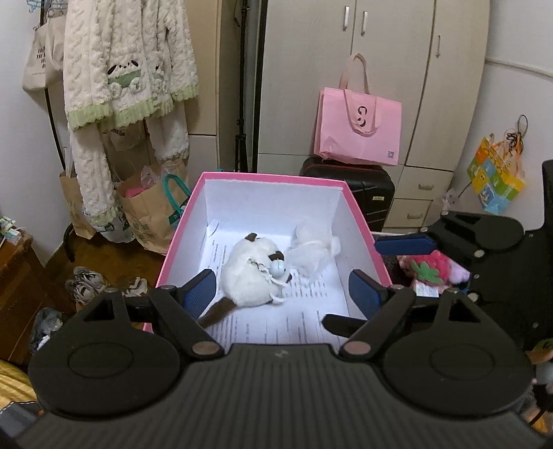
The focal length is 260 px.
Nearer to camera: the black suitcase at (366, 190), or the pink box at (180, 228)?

pink box

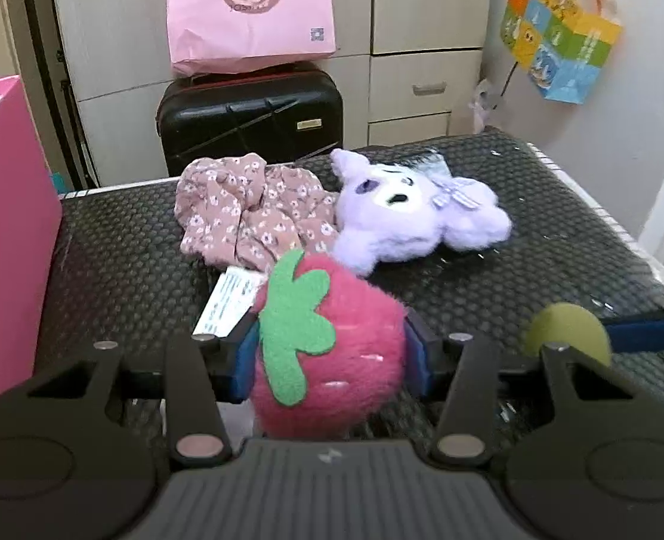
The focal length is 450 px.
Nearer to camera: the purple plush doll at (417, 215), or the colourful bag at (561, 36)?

purple plush doll

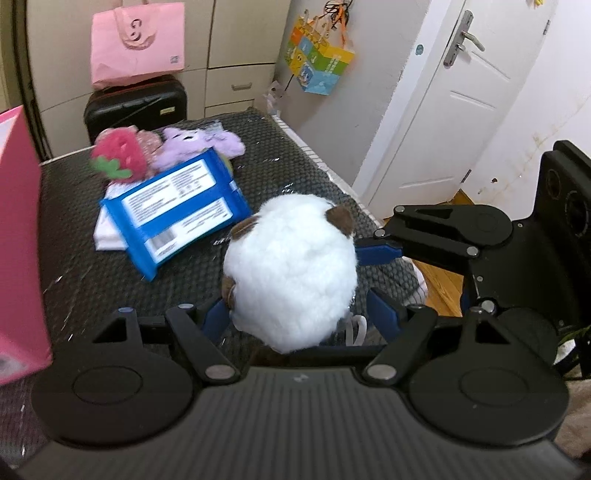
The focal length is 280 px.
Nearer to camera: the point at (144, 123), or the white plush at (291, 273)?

white plush at (291, 273)

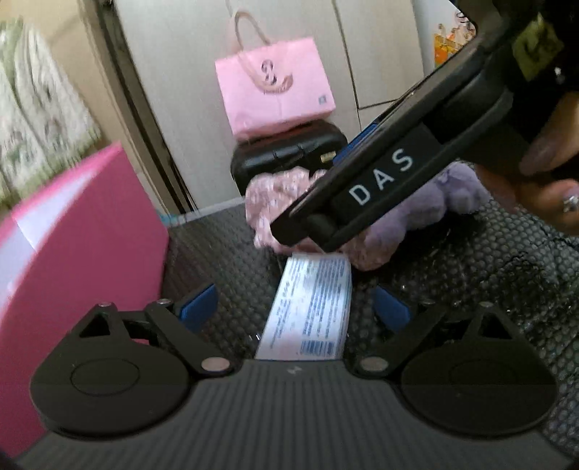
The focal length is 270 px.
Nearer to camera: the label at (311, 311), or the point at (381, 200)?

point at (381, 200)

